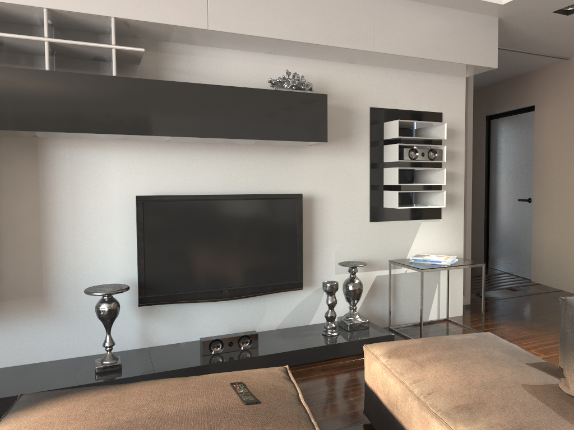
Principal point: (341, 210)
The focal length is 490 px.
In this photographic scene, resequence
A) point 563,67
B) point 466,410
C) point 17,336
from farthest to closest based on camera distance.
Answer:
point 563,67
point 17,336
point 466,410

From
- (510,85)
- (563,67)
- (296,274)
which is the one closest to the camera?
(296,274)

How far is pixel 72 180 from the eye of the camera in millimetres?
2989

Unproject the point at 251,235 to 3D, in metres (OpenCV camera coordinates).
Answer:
(-0.61, 0.17, 3.36)

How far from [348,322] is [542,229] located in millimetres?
3165

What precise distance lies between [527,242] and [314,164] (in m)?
3.49

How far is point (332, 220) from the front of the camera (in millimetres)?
3777

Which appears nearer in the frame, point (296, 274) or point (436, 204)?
point (296, 274)

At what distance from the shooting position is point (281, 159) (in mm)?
3570

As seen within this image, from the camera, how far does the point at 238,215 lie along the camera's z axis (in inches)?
131

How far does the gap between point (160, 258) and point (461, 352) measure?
193cm

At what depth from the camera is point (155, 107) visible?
2820mm

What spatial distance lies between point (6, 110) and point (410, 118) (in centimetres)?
274

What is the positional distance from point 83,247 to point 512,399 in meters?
2.58

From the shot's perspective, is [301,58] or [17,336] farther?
[301,58]

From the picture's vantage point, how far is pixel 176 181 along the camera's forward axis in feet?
10.7

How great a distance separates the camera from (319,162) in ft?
12.2

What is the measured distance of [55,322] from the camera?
9.80 ft

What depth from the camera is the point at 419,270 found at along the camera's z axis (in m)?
3.58

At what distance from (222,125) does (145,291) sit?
1.15m

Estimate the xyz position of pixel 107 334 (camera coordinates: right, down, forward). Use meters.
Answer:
(-1.35, 0.72, 2.85)

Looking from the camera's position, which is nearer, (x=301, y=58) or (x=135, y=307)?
(x=135, y=307)

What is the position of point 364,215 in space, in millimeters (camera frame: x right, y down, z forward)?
(181, 45, 3900)
